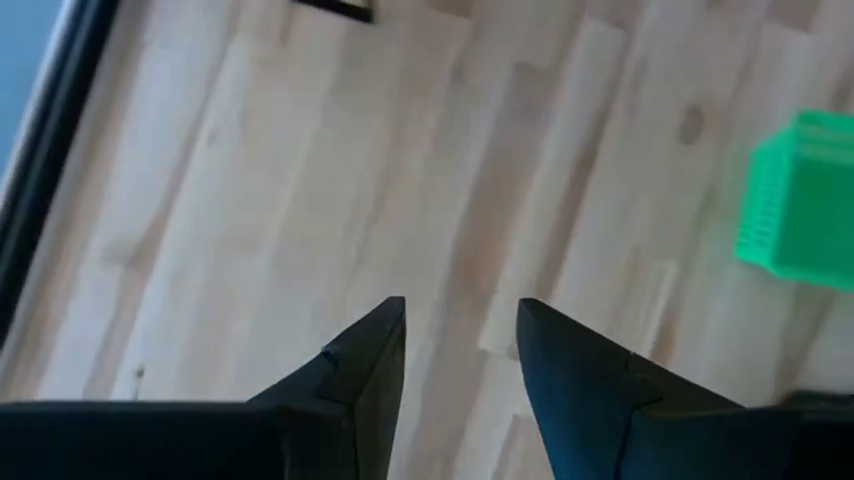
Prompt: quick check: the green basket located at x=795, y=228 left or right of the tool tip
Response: right

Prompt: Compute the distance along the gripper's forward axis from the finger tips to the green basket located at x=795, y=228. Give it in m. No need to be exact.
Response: 0.23 m

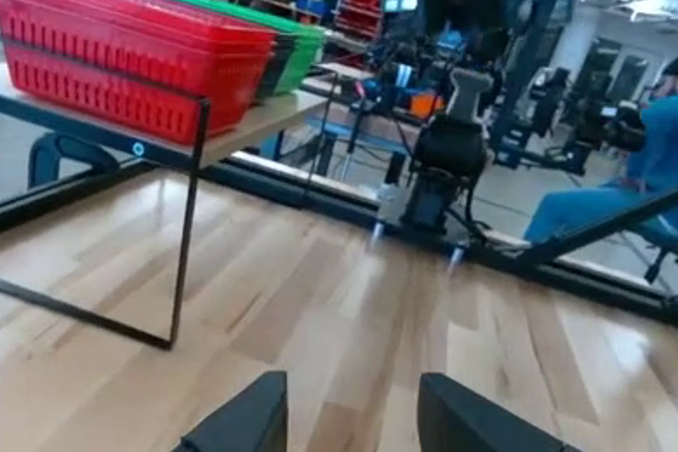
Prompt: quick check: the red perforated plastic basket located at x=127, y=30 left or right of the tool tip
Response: left

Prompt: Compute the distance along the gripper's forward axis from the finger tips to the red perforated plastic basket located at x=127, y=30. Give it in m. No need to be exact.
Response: 0.25 m

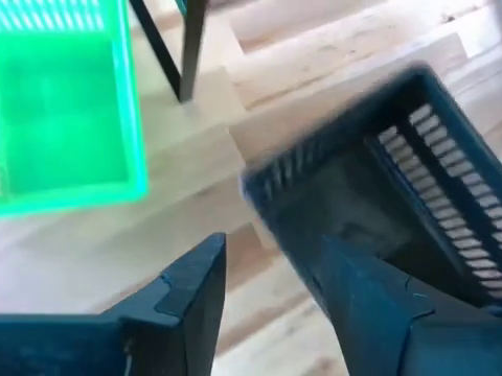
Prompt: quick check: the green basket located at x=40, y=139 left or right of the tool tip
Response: left

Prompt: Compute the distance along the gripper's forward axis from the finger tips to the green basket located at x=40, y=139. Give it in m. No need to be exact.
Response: 0.16 m

